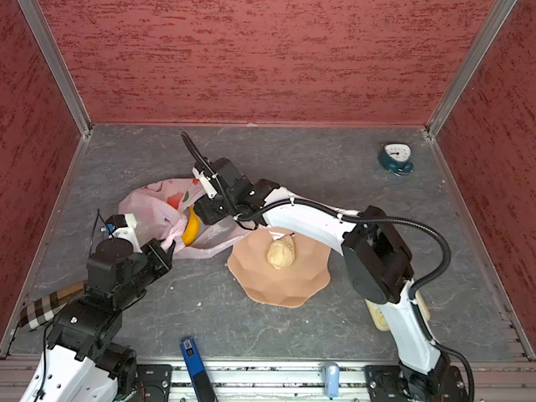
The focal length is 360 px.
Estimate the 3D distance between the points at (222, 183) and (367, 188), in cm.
54.5
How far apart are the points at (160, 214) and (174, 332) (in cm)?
27.7
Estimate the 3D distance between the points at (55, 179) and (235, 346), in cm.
71.5
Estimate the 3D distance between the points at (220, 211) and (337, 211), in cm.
30.1
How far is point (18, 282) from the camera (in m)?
0.922
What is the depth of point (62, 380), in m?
0.488
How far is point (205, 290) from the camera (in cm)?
88.6
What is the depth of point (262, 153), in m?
1.169
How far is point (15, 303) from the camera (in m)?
0.911
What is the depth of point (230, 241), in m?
0.821
